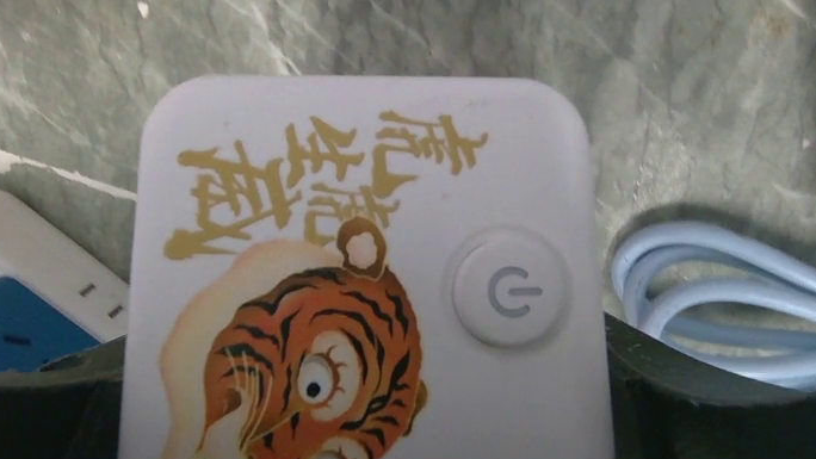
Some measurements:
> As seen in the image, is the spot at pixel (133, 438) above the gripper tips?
No.
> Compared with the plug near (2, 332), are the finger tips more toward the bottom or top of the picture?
The finger tips are closer to the top edge than the plug near (2, 332).
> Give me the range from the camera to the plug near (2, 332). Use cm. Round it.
About 16 cm from the camera.
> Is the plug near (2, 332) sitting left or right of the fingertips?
That's left.
